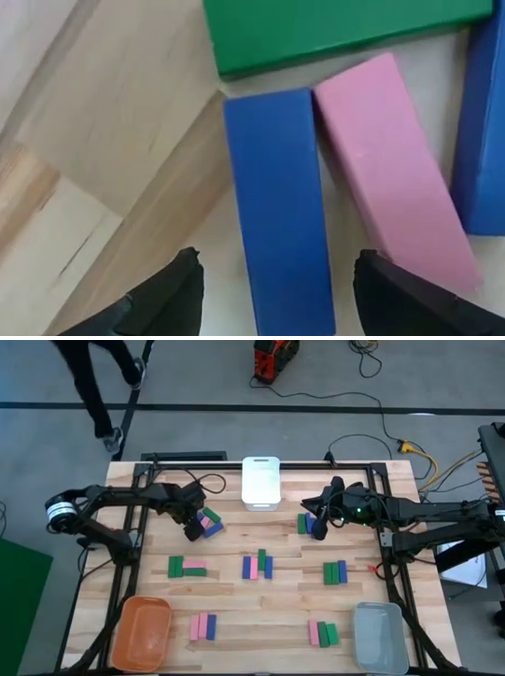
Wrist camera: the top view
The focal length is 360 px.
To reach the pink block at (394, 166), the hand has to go right.
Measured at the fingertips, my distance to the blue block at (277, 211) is 0.02 meters.
